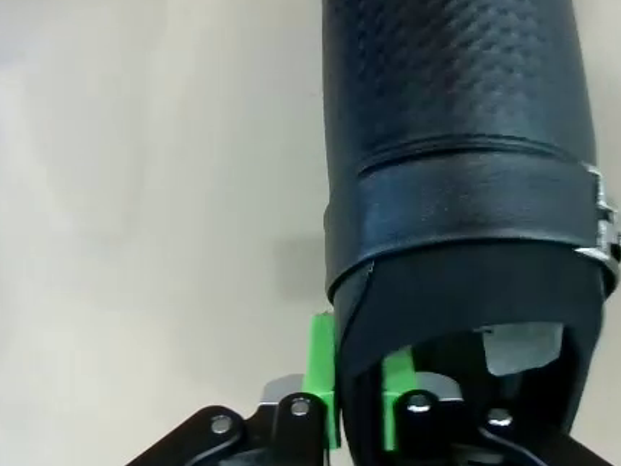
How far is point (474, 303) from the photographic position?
0.353ft

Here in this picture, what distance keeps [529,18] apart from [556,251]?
0.06 m

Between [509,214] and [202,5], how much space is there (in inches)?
6.01

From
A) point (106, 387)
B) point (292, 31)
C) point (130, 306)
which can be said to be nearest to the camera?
point (292, 31)

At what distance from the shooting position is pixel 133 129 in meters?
0.22

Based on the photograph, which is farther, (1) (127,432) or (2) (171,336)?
(1) (127,432)

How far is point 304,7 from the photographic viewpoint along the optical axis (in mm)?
189

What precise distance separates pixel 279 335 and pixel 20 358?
6.97 inches

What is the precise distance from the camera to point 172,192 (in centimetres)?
22.7

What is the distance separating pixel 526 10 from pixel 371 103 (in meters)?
0.05

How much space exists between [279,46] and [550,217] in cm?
13.0

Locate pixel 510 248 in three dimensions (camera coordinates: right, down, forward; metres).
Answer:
(0.043, 0.004, 0.106)

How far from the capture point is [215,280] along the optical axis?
0.24 m

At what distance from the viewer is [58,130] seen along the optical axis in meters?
0.23

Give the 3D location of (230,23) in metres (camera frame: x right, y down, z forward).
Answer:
(-0.033, -0.083, 0.197)

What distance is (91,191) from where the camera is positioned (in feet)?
0.77

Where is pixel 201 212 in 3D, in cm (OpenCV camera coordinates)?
(-4.8, -0.9, 22.7)

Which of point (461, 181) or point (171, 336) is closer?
point (461, 181)

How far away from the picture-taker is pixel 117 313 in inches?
10.10

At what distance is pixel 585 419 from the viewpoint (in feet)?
0.73

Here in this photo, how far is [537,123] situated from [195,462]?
0.339ft

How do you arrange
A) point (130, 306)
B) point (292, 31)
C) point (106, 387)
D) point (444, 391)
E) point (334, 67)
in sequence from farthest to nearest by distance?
point (106, 387), point (130, 306), point (292, 31), point (334, 67), point (444, 391)
